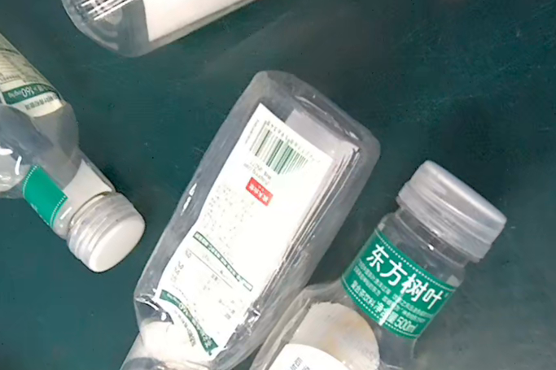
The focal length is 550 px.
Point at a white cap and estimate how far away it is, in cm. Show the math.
Position in the image: (439, 202)
Edges: (410, 179), (493, 241)
Size in the image = √((493 - 410)² + (241 - 179)²) = 104 px
Real size ≈ 3.8 cm
Distance from the camera = focal length · real size / size in the image = 550 · 3.8 / 104 = 20.1 cm
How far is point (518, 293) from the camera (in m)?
0.240
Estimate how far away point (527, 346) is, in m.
0.240
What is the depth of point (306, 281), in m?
0.265
